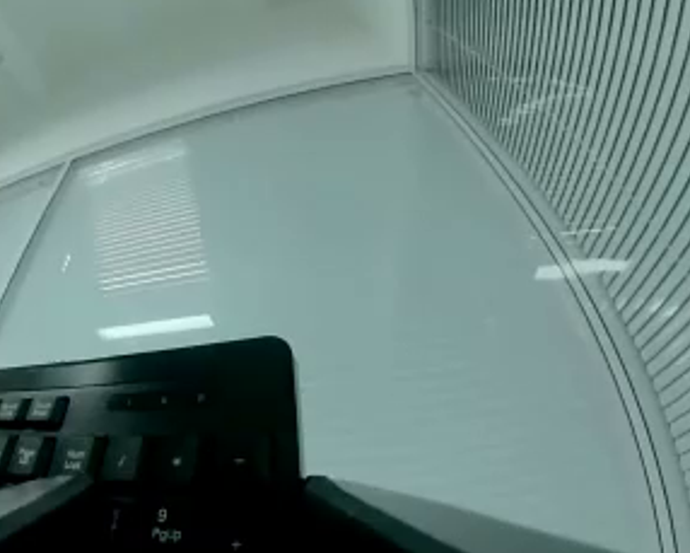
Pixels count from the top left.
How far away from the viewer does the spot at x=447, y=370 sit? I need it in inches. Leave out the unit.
22.4
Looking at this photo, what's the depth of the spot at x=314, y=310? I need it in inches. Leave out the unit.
25.3
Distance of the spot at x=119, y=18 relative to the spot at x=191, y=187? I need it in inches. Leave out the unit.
31.9
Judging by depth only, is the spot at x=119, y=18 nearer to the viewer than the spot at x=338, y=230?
no
